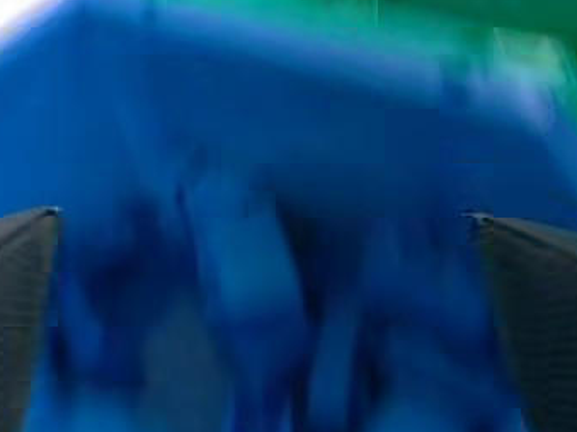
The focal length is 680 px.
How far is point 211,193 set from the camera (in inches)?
8.10

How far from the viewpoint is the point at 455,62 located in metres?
0.154

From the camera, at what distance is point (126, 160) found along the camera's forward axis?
212 millimetres

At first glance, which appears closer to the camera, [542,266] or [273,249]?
[542,266]

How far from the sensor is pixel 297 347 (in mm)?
184

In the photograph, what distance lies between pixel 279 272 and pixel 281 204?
0.027 m

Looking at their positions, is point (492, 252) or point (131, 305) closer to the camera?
point (492, 252)

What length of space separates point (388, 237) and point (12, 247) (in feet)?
0.401

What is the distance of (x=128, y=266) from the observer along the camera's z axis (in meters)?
0.214

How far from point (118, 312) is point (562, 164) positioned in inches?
5.17

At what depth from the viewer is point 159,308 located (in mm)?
205

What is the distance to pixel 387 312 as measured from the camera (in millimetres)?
187

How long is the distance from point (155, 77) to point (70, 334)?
82mm

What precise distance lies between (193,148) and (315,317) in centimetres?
6.6

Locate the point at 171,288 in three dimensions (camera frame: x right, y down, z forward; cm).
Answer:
(-3.7, 2.3, 20.9)

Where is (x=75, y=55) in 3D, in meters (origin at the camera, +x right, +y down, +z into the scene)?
(-0.064, -0.049, 0.196)

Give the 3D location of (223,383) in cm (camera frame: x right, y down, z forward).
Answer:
(-1.8, 4.6, 18.5)

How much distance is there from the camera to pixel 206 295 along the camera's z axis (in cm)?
19.4

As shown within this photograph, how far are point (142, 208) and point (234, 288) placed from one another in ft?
0.165

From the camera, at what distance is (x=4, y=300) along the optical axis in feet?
0.248

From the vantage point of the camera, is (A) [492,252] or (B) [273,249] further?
(B) [273,249]
